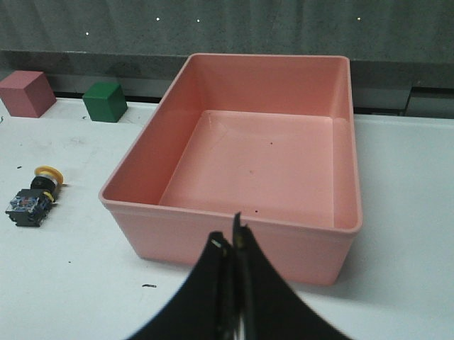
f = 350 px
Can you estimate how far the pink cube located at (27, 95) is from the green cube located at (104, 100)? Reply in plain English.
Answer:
Taking depth into account, the green cube located at (104, 100) and the pink cube located at (27, 95) are 0.146 m apart.
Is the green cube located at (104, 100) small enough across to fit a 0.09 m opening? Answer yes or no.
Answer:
Yes
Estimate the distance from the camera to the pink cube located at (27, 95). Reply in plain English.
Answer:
The pink cube located at (27, 95) sits 0.610 m from the camera.
